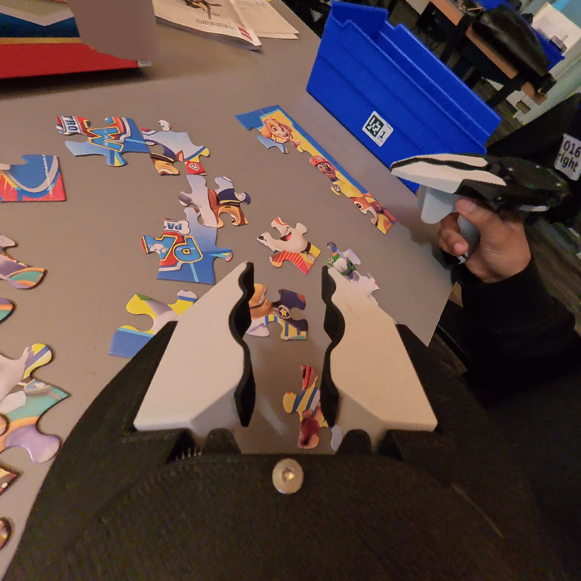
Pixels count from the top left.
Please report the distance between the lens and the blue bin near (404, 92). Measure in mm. Roughly 357 millimeters.
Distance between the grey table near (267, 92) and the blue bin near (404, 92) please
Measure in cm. Roughly 18.7 centimeters.
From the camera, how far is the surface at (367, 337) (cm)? Roughly 8.7 centimeters.
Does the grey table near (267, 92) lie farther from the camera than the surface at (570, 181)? Yes.
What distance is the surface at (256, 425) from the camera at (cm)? Roughly 18.0 centimeters.
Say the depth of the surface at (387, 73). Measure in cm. Roughly 35.6 centimeters.
